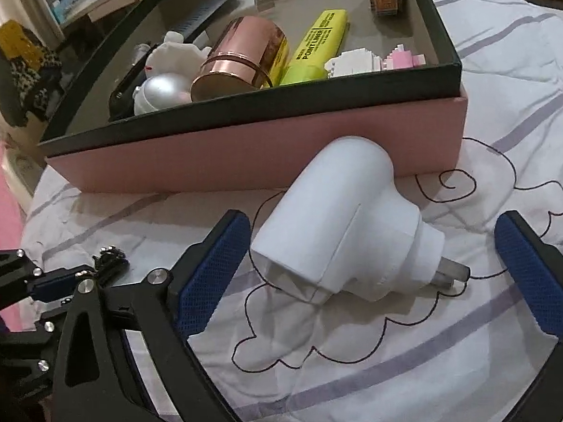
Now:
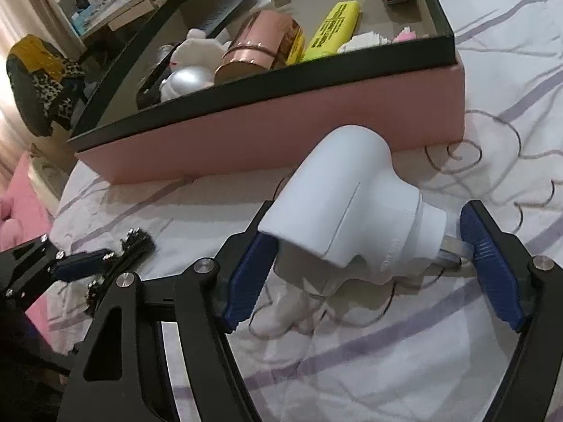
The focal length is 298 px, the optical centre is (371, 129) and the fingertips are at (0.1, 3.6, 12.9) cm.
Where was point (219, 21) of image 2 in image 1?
[198, 23]
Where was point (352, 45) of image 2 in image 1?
[343, 63]
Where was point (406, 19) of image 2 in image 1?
[396, 32]
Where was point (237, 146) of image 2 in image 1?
[214, 167]
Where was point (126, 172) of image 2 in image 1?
[97, 182]
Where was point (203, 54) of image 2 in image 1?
[180, 60]
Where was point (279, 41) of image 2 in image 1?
[262, 51]
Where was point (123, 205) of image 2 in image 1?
[94, 217]
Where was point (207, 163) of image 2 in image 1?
[182, 180]
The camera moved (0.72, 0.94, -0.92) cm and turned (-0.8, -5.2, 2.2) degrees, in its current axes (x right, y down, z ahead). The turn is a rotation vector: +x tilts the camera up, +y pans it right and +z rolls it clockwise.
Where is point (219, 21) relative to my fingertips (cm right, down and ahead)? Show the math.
Same point in image 1: (198, 23)
Lens distortion: too large to triangulate
Depth by eye ~ 20.6 cm
Right of the camera ~ -12.3 cm
Down from the camera ~ -8.7 cm
From the fingertips = (right, down, depth) - fingertips = (-12.3, -8.7, 20.6) - (0.1, 3.6, 12.9) = (-12.4, -12.3, 7.7) cm
Would closing now pinch that exact spot? no
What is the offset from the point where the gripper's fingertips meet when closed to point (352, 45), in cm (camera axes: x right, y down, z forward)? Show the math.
Same point in image 1: (343, 63)
Lens distortion: small
Without the rotation = (343, 63) rotated by (0.8, 5.2, -2.2) degrees = (367, 60)
Shift in x = 367 - 352 = 15 px
Pixels from centre = 367 - 371 = -4 px
Depth = (focal length * move right - pixels from centre * move ahead) / shift = (298 * 0.72 - (-4) * (-0.92)) / 15 = (214.56 - 3.68) / 15 = 210.88 / 15 = 14.1 cm
Right of the camera = (x - centre x) * depth / focal length = (352 - 371) * 14.1 / 298 = -0.9 cm
Down from the camera = (y - centre y) * depth / focal length = (45 - 129) * 14.1 / 298 = -4.0 cm
From the fingertips = (right, down, depth) - fingertips = (-0.9, -4.0, 14.1) - (0.1, 3.6, 12.9) = (-1.0, -7.6, 1.2) cm
Would closing now pinch that exact spot? no
